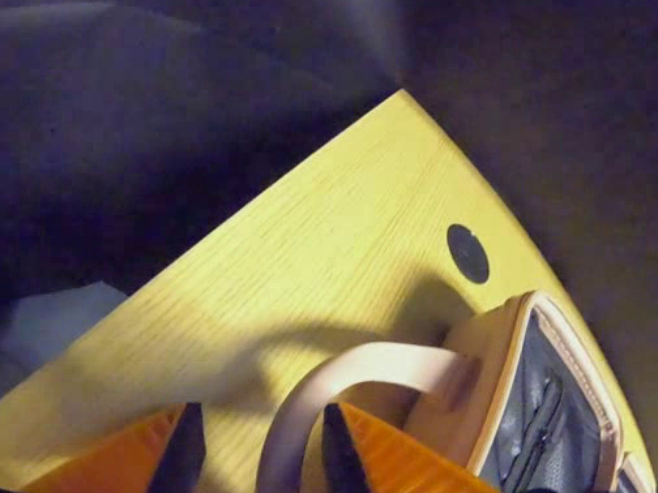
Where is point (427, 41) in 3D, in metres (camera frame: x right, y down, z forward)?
(0.088, -0.194, 0.312)

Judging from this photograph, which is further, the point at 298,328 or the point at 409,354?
the point at 298,328

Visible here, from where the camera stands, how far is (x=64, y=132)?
0.270 meters

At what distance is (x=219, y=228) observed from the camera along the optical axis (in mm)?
217

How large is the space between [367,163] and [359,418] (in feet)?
0.754

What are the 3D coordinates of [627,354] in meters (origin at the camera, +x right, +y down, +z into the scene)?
(0.392, 0.159, 0.428)

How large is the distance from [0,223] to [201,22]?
0.260m

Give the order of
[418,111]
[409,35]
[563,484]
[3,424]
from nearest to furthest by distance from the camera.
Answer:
[3,424] → [563,484] → [409,35] → [418,111]

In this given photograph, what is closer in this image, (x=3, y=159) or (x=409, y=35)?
(x=3, y=159)

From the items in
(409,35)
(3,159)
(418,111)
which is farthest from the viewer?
(418,111)

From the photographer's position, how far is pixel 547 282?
1.371ft

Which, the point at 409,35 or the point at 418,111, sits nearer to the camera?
the point at 409,35

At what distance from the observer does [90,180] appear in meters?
0.313

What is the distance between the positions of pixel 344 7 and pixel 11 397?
34.9 centimetres

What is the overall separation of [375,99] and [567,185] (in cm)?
20.6

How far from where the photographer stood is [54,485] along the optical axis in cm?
7.1

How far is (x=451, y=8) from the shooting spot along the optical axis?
0.889 ft

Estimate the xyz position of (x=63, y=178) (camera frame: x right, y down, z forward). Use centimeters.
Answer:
(-21.8, -6.4, 29.6)

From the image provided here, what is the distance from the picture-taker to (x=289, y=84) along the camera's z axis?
34.1 centimetres

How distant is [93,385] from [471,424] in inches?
6.16

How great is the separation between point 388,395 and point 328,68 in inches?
11.59

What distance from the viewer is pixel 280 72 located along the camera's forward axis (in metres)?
0.327

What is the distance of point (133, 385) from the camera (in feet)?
0.500
